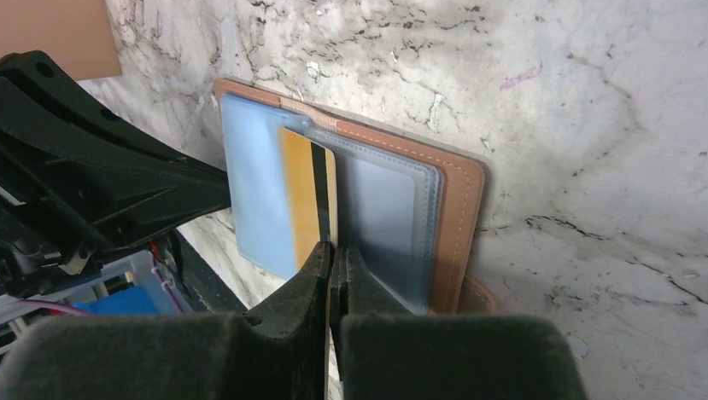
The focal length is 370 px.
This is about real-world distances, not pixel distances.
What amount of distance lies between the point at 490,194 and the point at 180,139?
0.255 meters

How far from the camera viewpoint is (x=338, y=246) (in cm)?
14.3

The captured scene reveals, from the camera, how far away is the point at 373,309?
3.16 inches

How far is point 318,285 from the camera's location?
0.317 ft

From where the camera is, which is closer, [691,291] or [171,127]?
[691,291]

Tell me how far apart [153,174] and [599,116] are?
0.198 m

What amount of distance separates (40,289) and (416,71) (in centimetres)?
45.8

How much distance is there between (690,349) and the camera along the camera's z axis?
0.084 m

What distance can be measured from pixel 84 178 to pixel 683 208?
24.1cm

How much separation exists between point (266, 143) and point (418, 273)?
93 mm

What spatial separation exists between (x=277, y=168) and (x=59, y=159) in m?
0.109

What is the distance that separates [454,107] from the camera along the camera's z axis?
0.352 feet

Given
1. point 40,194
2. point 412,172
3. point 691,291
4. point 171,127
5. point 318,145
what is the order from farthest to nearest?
1. point 171,127
2. point 40,194
3. point 318,145
4. point 412,172
5. point 691,291

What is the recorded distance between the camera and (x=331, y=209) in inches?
5.93

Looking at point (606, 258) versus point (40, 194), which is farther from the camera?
point (40, 194)

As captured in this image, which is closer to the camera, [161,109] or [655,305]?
[655,305]

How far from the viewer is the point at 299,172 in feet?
0.530

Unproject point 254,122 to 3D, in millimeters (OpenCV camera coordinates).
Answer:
(-47, -37, 175)

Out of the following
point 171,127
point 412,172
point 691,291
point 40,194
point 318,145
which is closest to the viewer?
point 691,291

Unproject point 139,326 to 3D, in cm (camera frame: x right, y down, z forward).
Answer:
(-1.9, 1.1, 3.3)

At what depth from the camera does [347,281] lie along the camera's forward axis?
9.9 centimetres

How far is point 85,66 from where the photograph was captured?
324 mm

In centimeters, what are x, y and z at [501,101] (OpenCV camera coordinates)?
(3.9, -2.6, 9.7)
